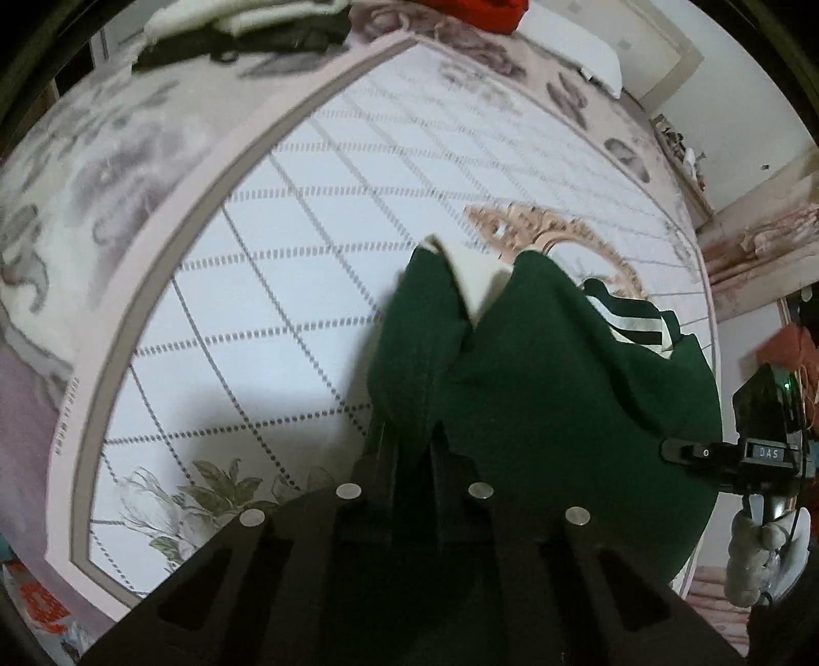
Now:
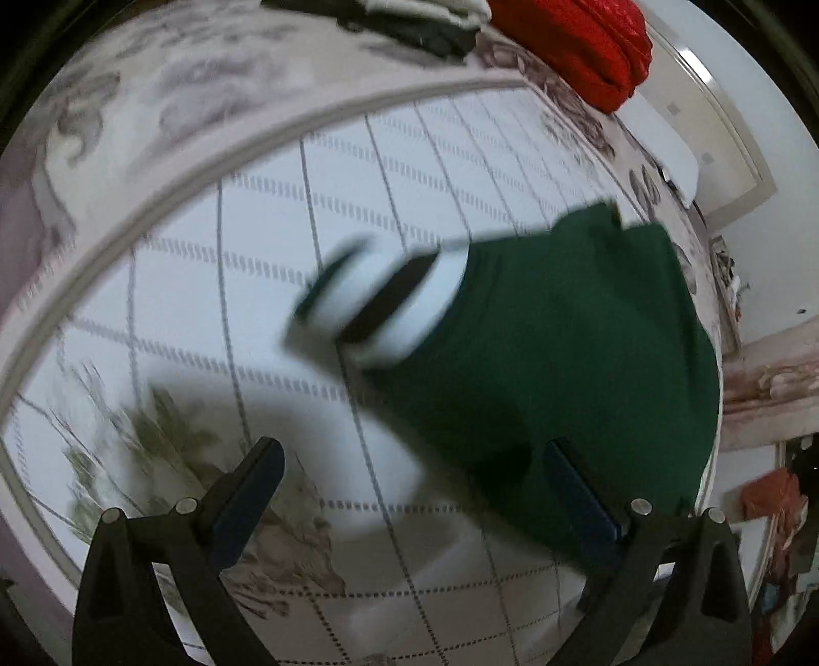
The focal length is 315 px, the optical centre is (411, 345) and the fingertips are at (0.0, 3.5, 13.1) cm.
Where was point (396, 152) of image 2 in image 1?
[309, 177]
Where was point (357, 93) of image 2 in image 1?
[256, 132]
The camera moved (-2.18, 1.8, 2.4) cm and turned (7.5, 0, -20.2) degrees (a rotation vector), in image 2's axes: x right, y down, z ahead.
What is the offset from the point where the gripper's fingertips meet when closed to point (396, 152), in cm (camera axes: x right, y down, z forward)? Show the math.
Same point in image 1: (309, 177)
Lens distortion: large, but it mostly cancels out here
Corrected for the turn = (309, 177) rotated by (-7.5, 0, 20.2) degrees = (369, 203)
Disparity in y = 203 − 152 = 51 px
Pixels from centre = 203 − 345 = -142 px
Depth = (focal length × move down − pixels from centre × move ahead) / disparity = (315 × 1.8 − (-142) × 2.4) / 51 = (567 − (-340.8)) / 51 = 907.8 / 51 = 17.8 cm
Right of the camera ≈ -0.9 cm
Down from the camera ≈ -12.6 cm
From the fingertips = (right, down, depth) − fingertips = (-0.9, -12.6, 17.8) − (0.0, 3.5, 13.1) = (-0.9, -16.1, 4.7) cm
Between the fingers? no
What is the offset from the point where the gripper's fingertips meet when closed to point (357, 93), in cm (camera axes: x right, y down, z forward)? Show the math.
Same point in image 1: (256, 132)
Lens distortion: large, but it mostly cancels out here
Corrected for the turn = (256, 132) rotated by (-7.5, 0, 20.2) degrees = (338, 151)
Disparity in y = 151 − 93 = 58 px
Pixels from centre = 151 − 345 = -194 px
Depth = (focal length × move down − pixels from centre × move ahead) / disparity = (315 × 1.8 − (-194) × 2.4) / 58 = (567 − (-465.6)) / 58 = 1032.6 / 58 = 17.8 cm
Right of the camera ≈ -4.0 cm
Down from the camera ≈ -18.9 cm
From the fingertips = (right, down, depth) − fingertips = (-4.0, -18.9, 17.8) − (0.0, 3.5, 13.1) = (-4.0, -22.4, 4.7) cm
Between the fingers? no
